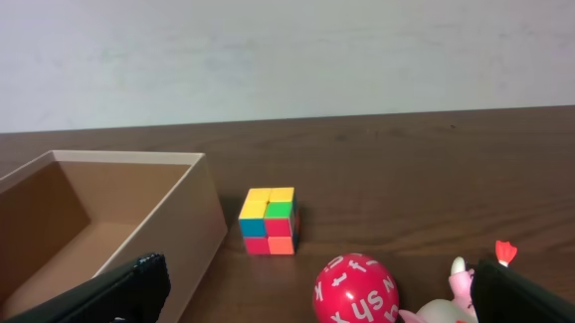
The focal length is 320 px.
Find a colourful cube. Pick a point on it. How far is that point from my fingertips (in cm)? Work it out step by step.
Where the fingertips would meet: at (314, 282), depth ≈ 9.5 cm
Colourful cube: at (269, 218), depth ≈ 30.5 cm
Ahead = object depth − fingertip depth = 30.5 − 9.5 = 21.0 cm
Right of the fingertips ≈ -4.3 cm
Down from the fingertips ≈ 1.7 cm
Total distance = √(ahead² + right² + down²) = √(21.0² + (-4.3)² + 1.7²) = 21.5 cm
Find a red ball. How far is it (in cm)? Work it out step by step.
Location: (356, 302)
Edge pixels: (313, 298), (398, 298)
Size in the image = 398 − 313 = 85 px
Actual size ≈ 5.9 cm
Depth = focal length × actual size ÷ size in the image = 320 × 5.9 ÷ 85 = 22.2 cm
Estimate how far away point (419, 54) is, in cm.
54.7
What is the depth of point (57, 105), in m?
0.642
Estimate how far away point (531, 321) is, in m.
0.066
